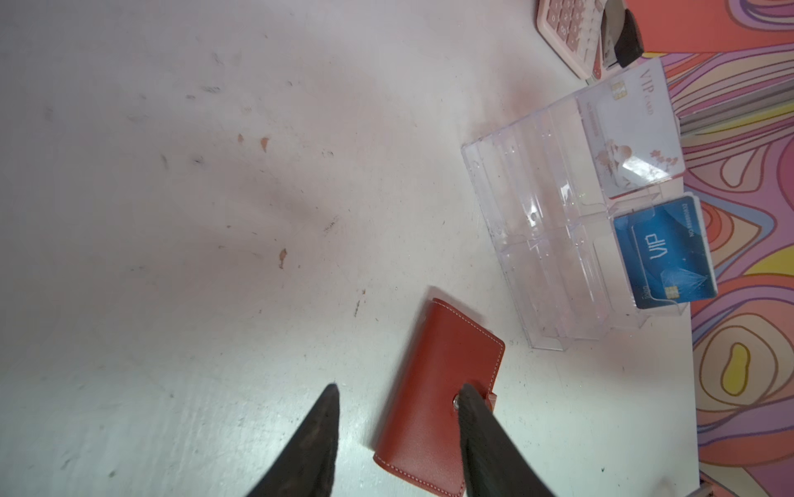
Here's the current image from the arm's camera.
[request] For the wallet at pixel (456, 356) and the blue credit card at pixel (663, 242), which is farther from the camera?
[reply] blue credit card
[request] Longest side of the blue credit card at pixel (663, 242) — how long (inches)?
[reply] 3.3
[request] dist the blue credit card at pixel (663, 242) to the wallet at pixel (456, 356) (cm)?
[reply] 20.0
